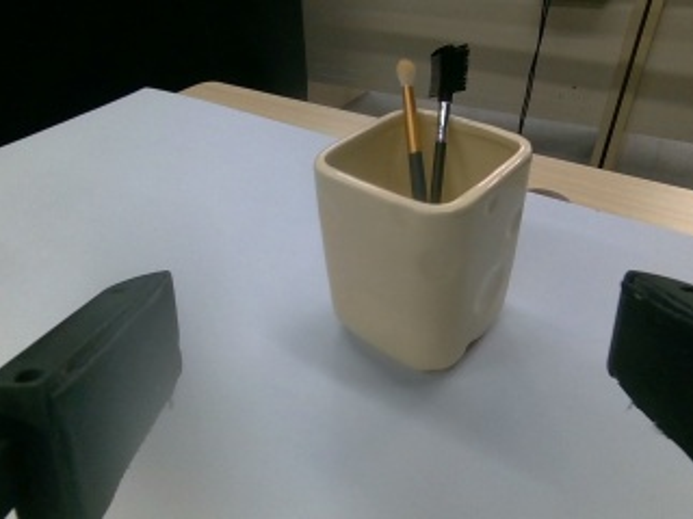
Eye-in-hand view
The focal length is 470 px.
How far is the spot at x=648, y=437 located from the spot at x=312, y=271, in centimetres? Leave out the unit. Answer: 21.2
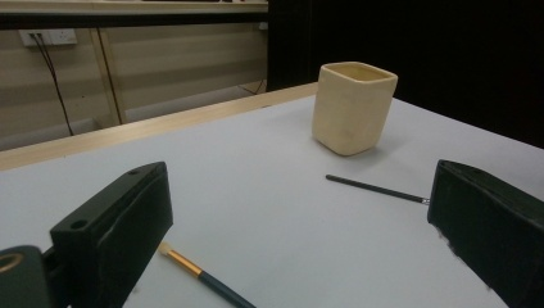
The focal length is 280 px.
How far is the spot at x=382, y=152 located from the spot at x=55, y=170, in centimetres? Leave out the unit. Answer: 42.6
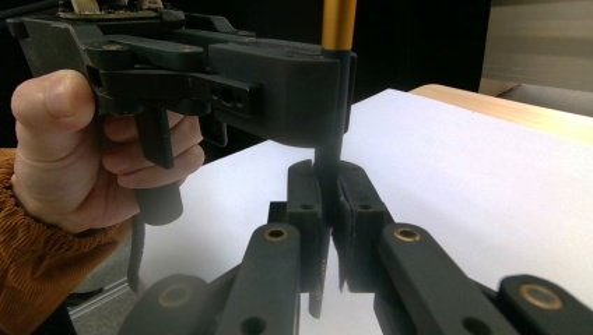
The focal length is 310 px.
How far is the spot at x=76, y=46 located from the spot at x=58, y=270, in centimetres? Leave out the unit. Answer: 16.8
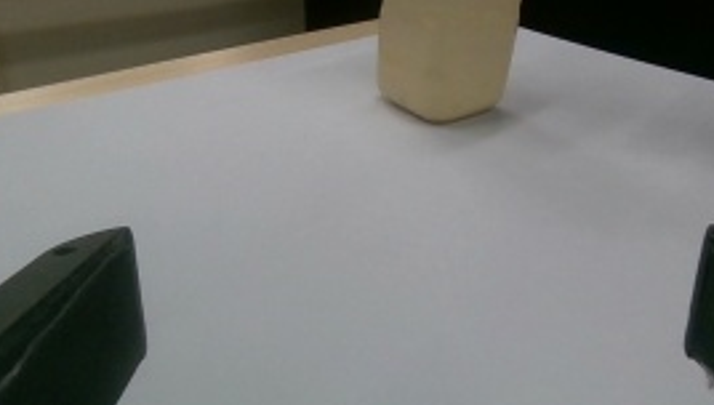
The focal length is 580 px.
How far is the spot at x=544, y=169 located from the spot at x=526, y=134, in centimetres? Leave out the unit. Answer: 5.2
